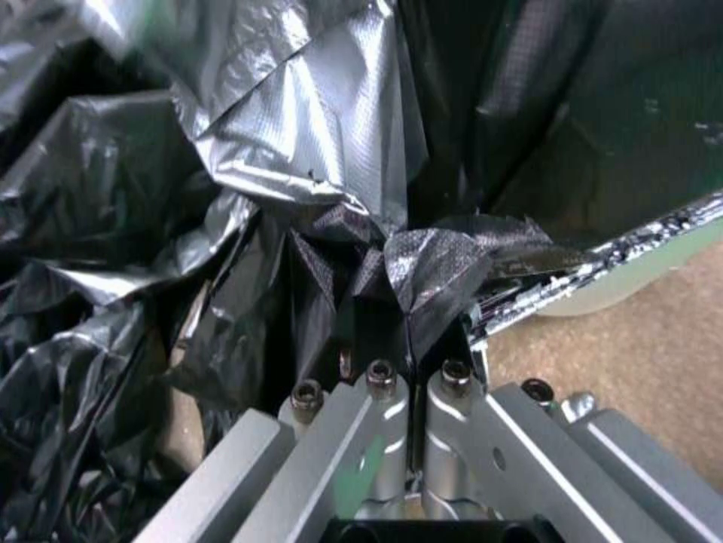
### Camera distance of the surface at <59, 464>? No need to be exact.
254mm

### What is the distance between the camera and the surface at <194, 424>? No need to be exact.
302mm

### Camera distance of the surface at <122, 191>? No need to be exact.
275mm

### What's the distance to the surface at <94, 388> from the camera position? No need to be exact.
275mm

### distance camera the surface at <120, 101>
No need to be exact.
268mm

